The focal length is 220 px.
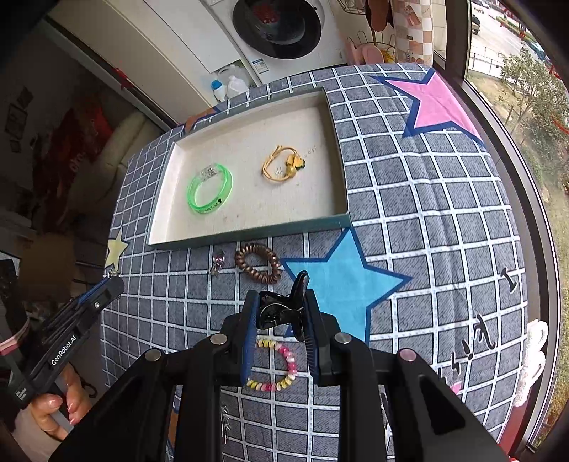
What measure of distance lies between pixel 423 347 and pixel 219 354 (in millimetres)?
198

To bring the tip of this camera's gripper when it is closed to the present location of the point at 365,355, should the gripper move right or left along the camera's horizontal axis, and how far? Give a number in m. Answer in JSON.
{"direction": "right", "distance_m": 0.028}

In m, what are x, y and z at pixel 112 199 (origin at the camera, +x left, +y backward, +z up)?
(1.086, -1.116, 0.283)

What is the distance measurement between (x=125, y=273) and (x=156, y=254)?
11.7cm

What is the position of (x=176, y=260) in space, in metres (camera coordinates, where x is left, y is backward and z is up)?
(0.156, -0.310, -0.027)

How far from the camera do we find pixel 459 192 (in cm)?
18.3

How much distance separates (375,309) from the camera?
19.3 centimetres

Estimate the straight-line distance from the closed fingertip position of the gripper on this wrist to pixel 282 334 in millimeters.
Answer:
111

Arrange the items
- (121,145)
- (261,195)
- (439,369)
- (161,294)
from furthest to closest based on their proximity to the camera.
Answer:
(121,145) → (161,294) → (261,195) → (439,369)

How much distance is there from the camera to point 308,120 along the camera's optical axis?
28.5 centimetres

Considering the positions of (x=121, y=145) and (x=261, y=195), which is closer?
(x=261, y=195)

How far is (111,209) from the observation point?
122.9cm

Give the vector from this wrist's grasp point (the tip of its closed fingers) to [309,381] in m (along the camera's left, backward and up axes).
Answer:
(-0.031, -0.066, -0.109)

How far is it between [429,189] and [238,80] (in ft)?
4.478

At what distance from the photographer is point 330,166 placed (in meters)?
0.249

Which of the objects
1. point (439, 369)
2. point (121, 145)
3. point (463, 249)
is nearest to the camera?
point (439, 369)

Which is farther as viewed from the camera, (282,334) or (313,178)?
(313,178)

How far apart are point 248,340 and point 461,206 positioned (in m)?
0.251

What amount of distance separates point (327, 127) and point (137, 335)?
1.501ft

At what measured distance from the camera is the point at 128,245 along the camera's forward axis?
384 mm

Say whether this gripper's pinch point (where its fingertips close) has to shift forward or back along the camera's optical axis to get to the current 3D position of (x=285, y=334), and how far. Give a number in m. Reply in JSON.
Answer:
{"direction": "forward", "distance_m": 0.091}

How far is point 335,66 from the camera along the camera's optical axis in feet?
3.385

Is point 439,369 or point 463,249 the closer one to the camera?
point 439,369

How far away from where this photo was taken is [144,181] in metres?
0.426

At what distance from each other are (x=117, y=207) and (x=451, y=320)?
67.9 centimetres

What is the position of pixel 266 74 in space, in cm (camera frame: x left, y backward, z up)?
(7.7, -112.0, 110.0)

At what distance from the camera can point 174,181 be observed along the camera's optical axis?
359 millimetres
